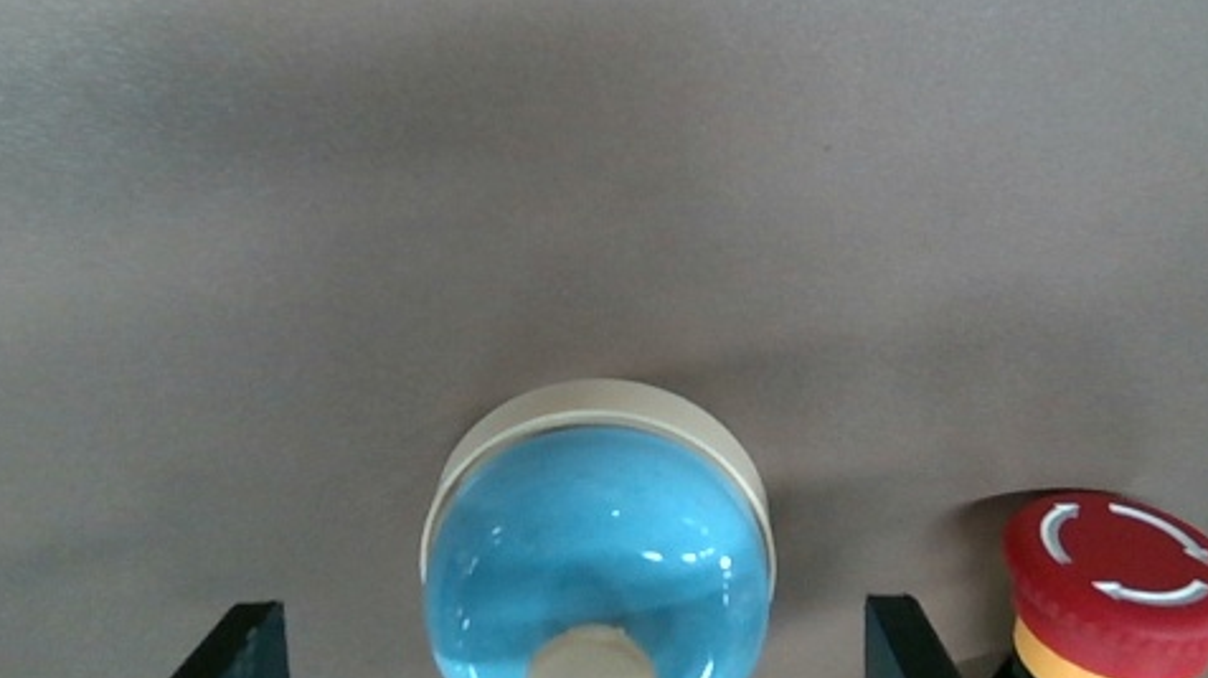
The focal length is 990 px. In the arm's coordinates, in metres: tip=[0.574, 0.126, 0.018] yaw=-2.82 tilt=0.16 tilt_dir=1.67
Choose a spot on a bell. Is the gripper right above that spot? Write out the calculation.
Bell: pixel (597, 565)
Spot straight below the gripper: (575, 615)
Offset right in the image ≈ 0.005 m
Offset up in the image ≈ 0.016 m
Image right, in the arm's axes = (cos(yaw), sin(yaw)) = (cos(-2.82), sin(-2.82)) = (-0.949, -0.316)
Image up, in the arm's axes = (-sin(yaw), cos(yaw)) = (0.316, -0.949)
Move = offset right × image right + offset up × image up = 0.005 × (-0.949, -0.316) + 0.016 × (0.316, -0.949) = (0.000, -0.017) m
Target = tip + move = (0.574, 0.126) + (0.000, -0.017) = (0.574, 0.109) m
Distance to move = √(0.000² + (-0.017)²) = 0.017 m
Lined up (within 0.02 m)? 0.017 < 0.02, so yes
